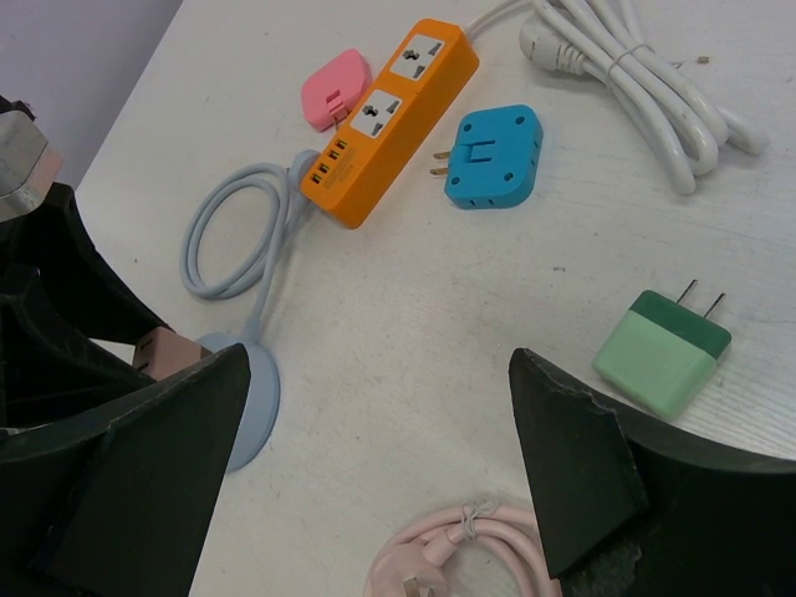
Should a hand pushing the round blue socket toward the gripper rest on its right side, camera's view?
No.

If the photo is revealed on screen with an upward wipe, which of the green two-pronged plug or the orange power strip shows up first?
The green two-pronged plug.

If a tape measure were stretched from the green two-pronged plug to the orange power strip, which way would it unroll in the image, right or left?
Left.

With the photo rotated by two full turns, is the green two-pronged plug to the right or left of the orange power strip?
Right.

Reading the photo as a north-up map, which of the green two-pronged plug or the orange power strip would you reach first when walking in from its northern edge?
The orange power strip.

Sliding the round blue socket straight sideways out of the frame, which way is the shorter trip, left or right?
Left.

